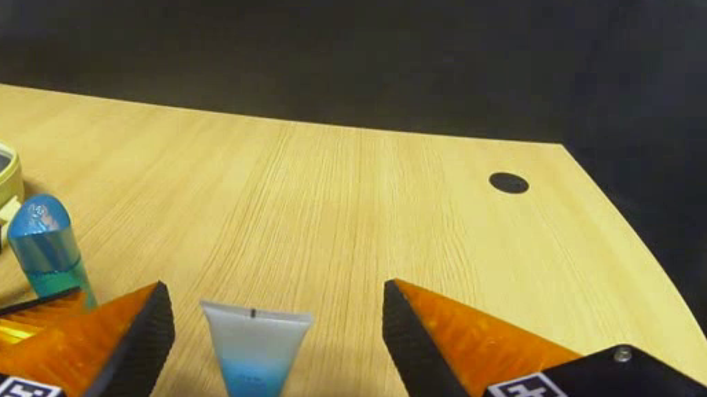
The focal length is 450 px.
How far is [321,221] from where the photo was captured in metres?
0.447

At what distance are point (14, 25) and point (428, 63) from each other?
664 millimetres

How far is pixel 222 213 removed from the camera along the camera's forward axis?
1.435 feet

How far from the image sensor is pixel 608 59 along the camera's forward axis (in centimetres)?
52.9

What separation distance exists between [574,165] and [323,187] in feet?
1.212

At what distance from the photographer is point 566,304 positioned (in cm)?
37.0

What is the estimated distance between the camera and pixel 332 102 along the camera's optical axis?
1.968 ft

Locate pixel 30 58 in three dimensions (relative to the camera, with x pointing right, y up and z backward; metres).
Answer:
(-0.536, 0.239, -0.557)

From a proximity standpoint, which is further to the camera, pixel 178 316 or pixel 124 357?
pixel 178 316

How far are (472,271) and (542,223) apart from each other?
131 mm

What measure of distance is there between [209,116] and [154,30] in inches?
6.52

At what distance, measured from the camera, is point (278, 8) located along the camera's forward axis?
0.502 meters

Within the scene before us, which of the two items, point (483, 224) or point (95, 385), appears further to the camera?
point (483, 224)

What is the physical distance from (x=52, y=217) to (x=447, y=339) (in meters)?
0.206

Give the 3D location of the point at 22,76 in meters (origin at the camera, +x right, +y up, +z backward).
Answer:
(-0.572, 0.212, -0.582)

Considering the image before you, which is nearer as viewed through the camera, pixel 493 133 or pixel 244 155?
pixel 244 155

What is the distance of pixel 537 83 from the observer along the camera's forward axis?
565 millimetres

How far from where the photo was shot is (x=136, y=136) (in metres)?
0.539

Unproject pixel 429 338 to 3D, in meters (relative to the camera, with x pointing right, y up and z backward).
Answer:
(0.023, -0.047, -0.121)

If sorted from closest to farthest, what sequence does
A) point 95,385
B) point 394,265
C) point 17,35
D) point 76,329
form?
point 95,385, point 76,329, point 394,265, point 17,35

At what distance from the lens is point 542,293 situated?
15.03 inches

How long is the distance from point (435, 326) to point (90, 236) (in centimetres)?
36.6

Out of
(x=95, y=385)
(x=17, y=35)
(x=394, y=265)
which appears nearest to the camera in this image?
(x=95, y=385)
